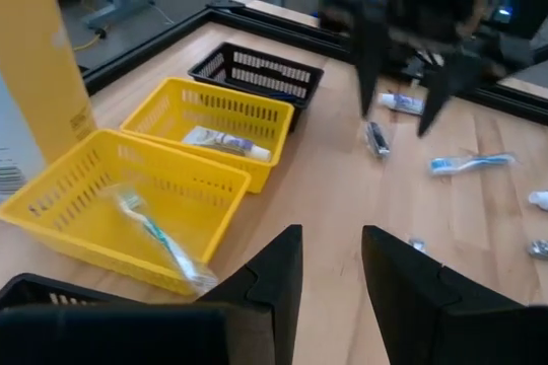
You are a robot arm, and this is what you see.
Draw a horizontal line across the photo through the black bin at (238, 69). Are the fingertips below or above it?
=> Below.
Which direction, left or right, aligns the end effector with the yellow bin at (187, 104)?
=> left
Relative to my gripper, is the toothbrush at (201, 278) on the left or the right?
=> left
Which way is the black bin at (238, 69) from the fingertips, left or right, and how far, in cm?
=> 11.0 to the left
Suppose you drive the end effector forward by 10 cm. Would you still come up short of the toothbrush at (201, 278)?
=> No.
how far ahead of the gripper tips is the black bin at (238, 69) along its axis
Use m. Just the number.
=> 0.427
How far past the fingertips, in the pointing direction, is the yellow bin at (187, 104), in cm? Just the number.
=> 31.4
